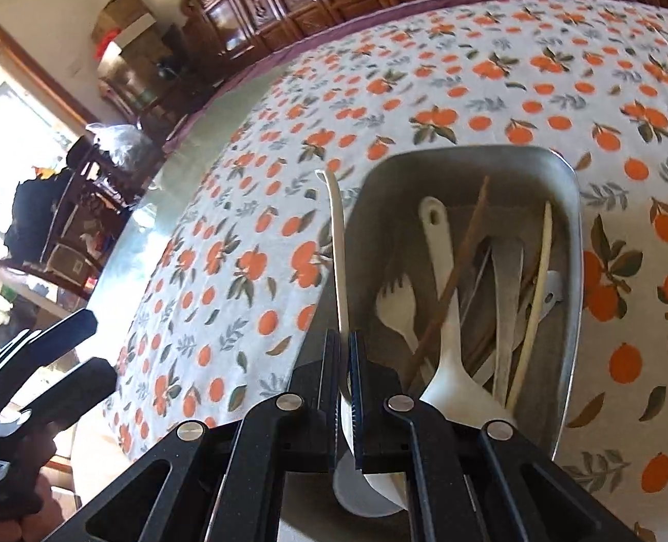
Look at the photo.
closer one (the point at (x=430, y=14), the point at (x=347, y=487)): the point at (x=347, y=487)
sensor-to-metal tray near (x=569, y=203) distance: 129 mm
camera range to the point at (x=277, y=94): 516 mm
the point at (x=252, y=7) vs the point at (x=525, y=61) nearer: the point at (x=525, y=61)
